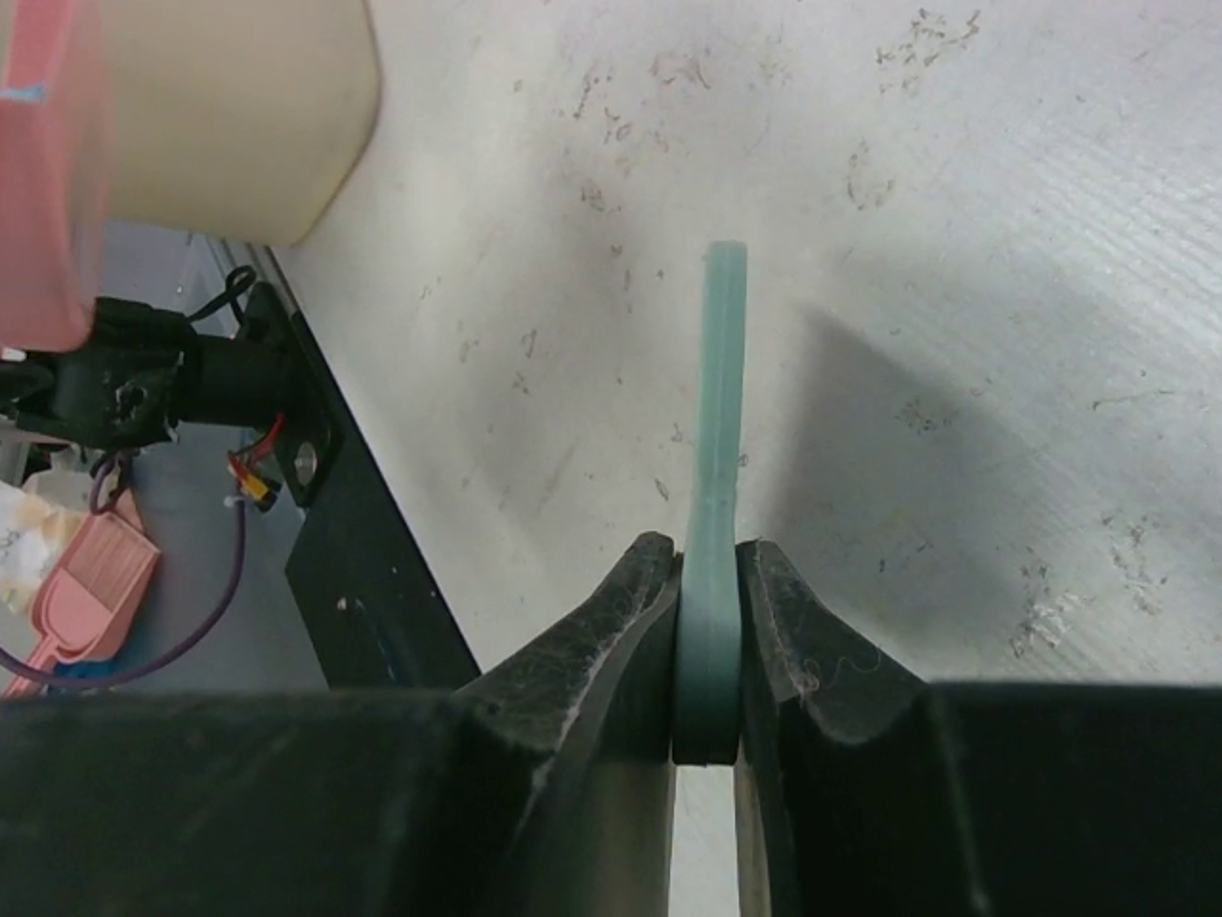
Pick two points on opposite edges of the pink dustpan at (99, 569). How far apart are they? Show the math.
Actual span ≈ 16.9 cm
Edges: (61, 662), (129, 498)
Span in pixels = √((129 - 61)² + (662 - 498)²) = 178 px
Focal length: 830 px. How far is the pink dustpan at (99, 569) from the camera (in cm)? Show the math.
Distance = focal length × actual span / span in pixels = 830 × 16.9 / 178 = 78.8 cm
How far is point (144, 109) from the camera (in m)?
0.467
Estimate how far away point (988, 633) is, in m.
0.252
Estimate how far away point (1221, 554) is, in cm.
21.2
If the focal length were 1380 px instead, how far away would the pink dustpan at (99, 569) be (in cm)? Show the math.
Distance = focal length × actual span / span in pixels = 1380 × 16.9 / 178 = 131.0 cm
